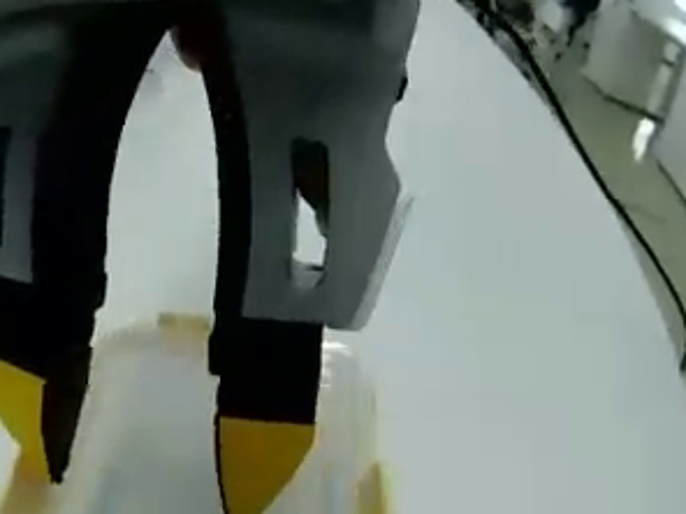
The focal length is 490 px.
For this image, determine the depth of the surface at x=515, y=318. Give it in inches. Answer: 12.0 inches, roughly.
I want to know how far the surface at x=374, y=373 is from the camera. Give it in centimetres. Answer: 25.8 centimetres from the camera.
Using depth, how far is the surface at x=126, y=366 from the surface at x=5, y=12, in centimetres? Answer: They're about 20.9 centimetres apart.
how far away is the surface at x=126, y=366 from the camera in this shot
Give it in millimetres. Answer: It's 237 millimetres away.
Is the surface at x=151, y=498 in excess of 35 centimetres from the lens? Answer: No.
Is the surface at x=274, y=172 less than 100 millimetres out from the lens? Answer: Yes.
